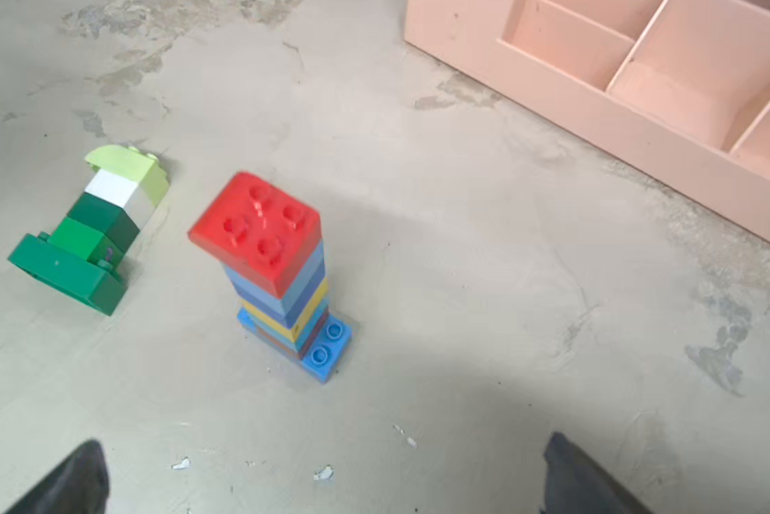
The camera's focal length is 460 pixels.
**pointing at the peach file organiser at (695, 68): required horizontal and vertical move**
right: 25.2 cm, up: 2.8 cm

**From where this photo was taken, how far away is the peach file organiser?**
approx. 32.2 cm

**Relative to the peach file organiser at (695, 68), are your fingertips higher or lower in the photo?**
lower

